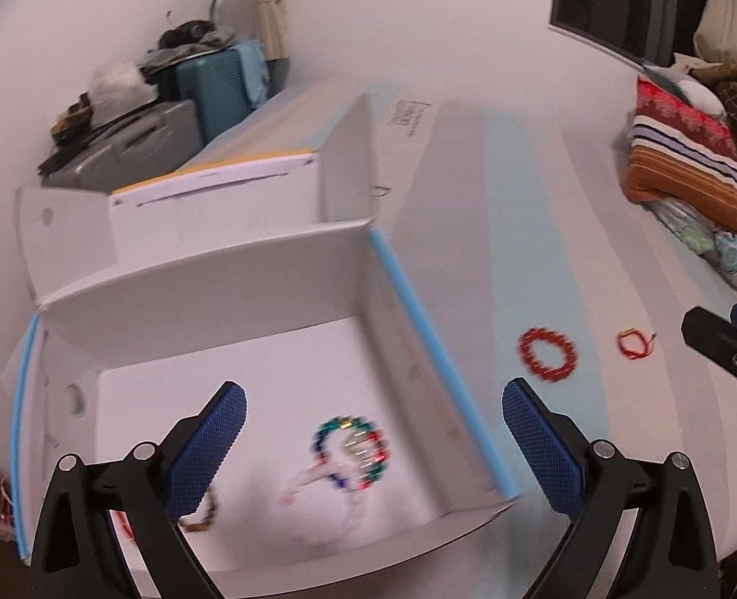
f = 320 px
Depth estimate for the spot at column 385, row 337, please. 286 mm
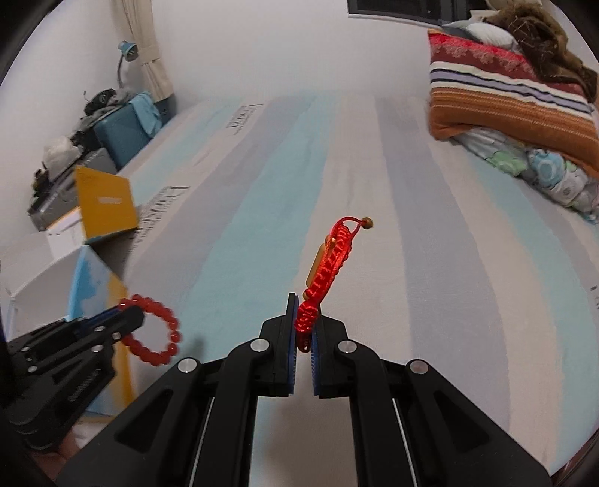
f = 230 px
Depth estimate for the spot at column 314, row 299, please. 96 mm
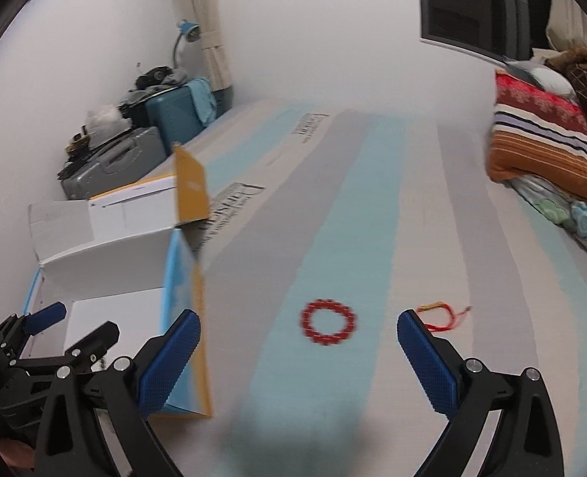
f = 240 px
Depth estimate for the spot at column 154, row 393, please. 60 mm
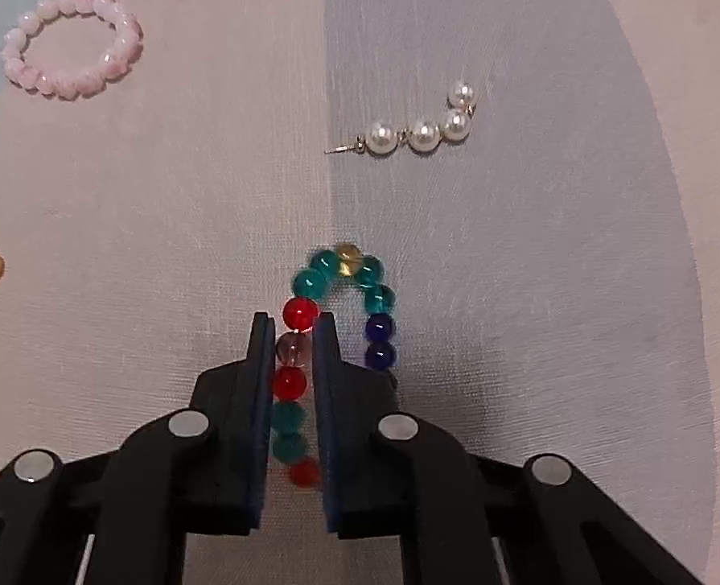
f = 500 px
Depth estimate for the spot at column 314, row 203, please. 167 mm
